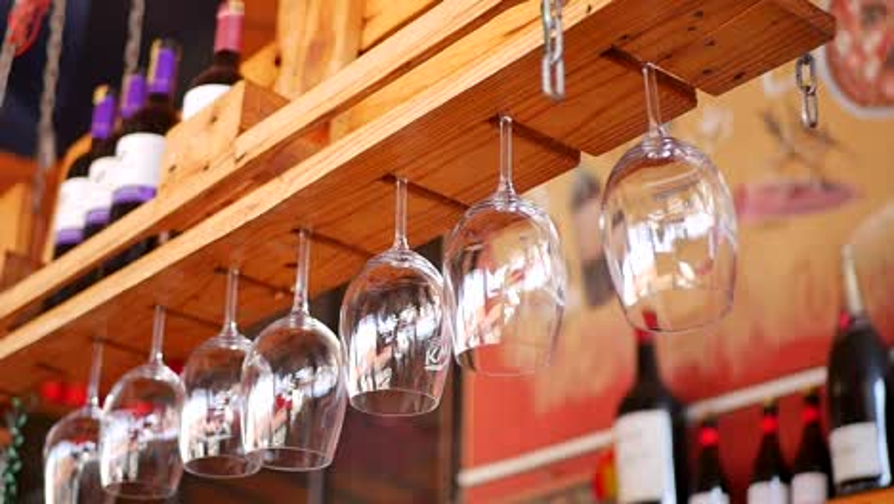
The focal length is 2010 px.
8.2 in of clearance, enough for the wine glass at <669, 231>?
Yes.
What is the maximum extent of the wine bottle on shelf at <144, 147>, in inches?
9.5
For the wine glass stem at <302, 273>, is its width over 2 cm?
No.
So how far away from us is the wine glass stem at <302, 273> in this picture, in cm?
177.8
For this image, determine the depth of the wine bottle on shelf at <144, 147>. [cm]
205.8
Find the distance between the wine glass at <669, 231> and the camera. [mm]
1504
